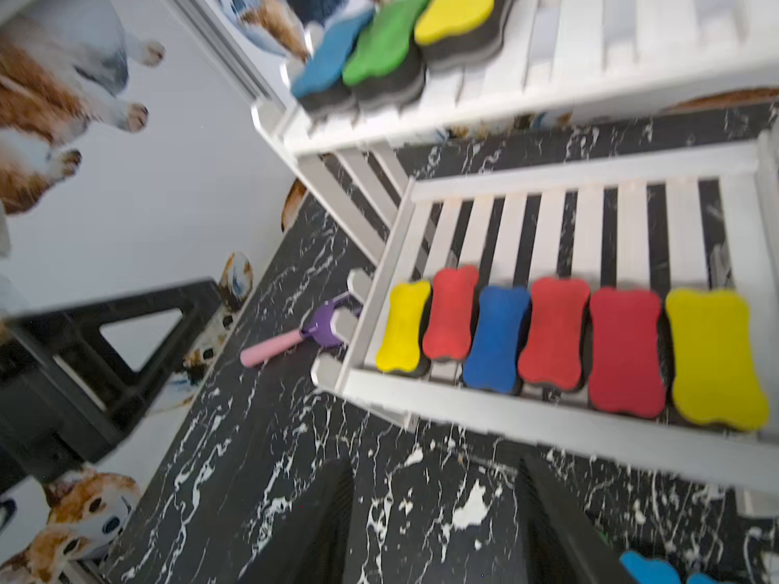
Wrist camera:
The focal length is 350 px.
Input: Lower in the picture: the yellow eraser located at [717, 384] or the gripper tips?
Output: the gripper tips
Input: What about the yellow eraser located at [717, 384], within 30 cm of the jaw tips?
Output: yes
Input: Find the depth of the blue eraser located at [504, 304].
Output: 24.6 cm
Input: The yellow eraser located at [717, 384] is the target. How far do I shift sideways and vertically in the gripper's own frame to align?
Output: right 14.3 cm, down 3.9 cm
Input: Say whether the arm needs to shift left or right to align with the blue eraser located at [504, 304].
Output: right
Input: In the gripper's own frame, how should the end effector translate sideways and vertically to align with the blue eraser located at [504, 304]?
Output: right 4.7 cm, down 3.9 cm
